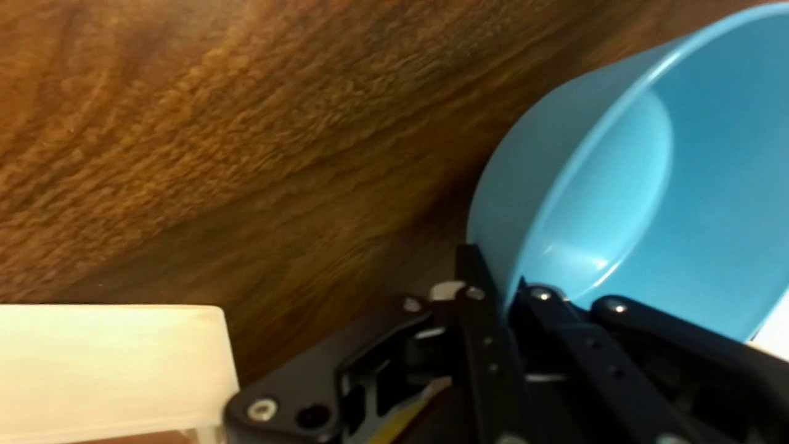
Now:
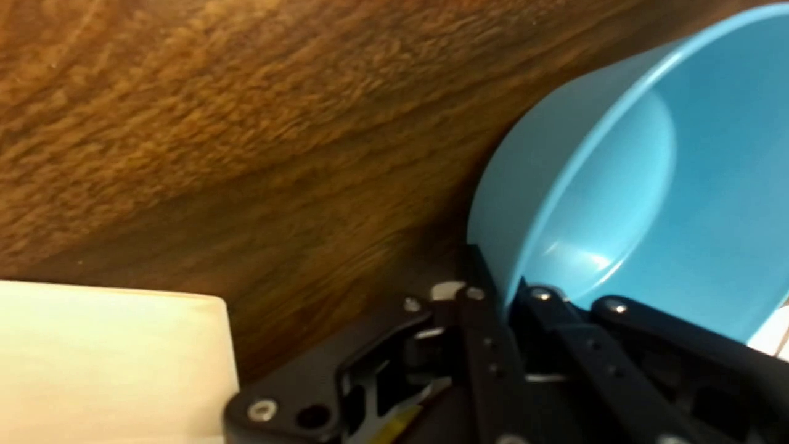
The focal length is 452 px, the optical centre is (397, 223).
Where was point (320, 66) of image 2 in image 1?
[288, 109]
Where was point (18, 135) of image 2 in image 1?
[46, 186]
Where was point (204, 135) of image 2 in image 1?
[195, 173]
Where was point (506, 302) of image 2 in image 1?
on the gripper
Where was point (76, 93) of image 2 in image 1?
[90, 149]
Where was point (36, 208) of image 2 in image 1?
[62, 243]
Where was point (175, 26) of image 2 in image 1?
[166, 89]
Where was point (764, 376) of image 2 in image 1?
on the gripper
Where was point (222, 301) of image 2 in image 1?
[220, 309]
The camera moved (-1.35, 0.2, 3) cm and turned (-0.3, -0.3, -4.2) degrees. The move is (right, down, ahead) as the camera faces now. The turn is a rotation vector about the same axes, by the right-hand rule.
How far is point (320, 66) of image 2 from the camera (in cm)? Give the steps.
Same point in image 1: (288, 109)
Lens distortion: small
Without the rotation = (288, 109) rotated by (0.3, 0.3, 4.2) degrees = (299, 99)
Shift in y = 99 − 66 = 33 px
Pixels from centre = 99 − 223 = -124 px
Depth = (focal length × move down − pixels from centre × move ahead) ÷ shift = (452 × 0.2 − (-124) × 3) ÷ 33 = (90.4 − (-372)) ÷ 33 = 462.4 ÷ 33 = 14.0 cm
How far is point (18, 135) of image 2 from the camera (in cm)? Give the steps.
Same point in image 1: (46, 186)
Lens distortion: small
Without the rotation = (46, 186) rotated by (0.3, 0.3, 4.2) degrees = (53, 158)
Shift in x = 53 − 18 = 35 px
Pixels from centre = 53 − 397 = -344 px
Depth = (focal length × move right − pixels from centre × move ahead) ÷ shift = (452 × (-1.35) − (-344) × 3) ÷ 35 = (-610.2 − (-1032)) ÷ 35 = 421.8 ÷ 35 = 12.1 cm
